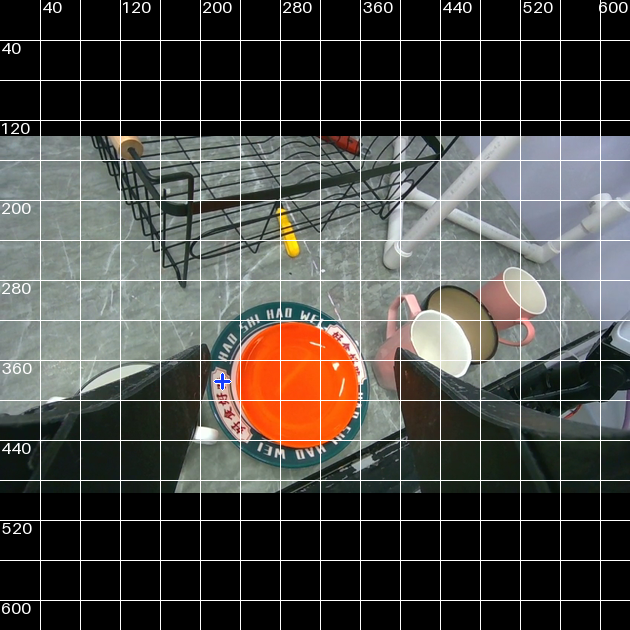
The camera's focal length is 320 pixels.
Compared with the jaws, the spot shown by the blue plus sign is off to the left.
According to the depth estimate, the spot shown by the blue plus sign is 36.2cm from the camera.
